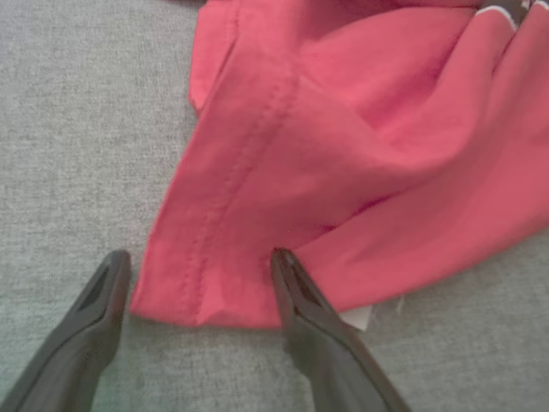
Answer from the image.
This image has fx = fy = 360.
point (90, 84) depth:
5.2 inches
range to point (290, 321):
3.4 inches
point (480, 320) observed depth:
4.8 inches
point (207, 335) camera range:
3.8 inches
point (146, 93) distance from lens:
5.4 inches
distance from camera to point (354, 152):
4.0 inches
